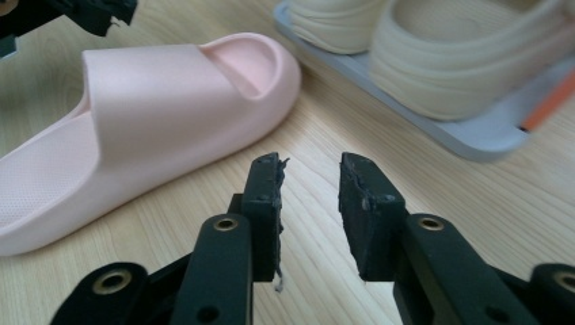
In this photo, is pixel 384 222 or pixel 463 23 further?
pixel 463 23

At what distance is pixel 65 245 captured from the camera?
20.3 cm

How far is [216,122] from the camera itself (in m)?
0.189

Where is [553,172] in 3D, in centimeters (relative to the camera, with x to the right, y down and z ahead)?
(15.6, 0.6, 17.1)

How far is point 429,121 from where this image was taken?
7.55 inches

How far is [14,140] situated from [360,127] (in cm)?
31.4

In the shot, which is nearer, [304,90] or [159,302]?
[159,302]

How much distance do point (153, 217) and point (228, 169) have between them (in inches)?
2.37

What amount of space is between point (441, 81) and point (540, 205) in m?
0.088

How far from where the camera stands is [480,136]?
0.587ft

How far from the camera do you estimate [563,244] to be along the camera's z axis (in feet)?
0.495

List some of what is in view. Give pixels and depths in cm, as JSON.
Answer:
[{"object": "slipper", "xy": [134, 107], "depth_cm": 17.0}]

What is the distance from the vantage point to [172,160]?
19.8 centimetres

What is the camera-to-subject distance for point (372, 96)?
0.226 m

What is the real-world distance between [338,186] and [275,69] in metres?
0.089

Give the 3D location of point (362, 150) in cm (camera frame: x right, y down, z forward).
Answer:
(5.2, -0.8, 20.2)

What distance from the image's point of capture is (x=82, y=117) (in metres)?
0.199

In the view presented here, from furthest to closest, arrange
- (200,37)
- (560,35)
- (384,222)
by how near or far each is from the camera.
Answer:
1. (200,37)
2. (560,35)
3. (384,222)
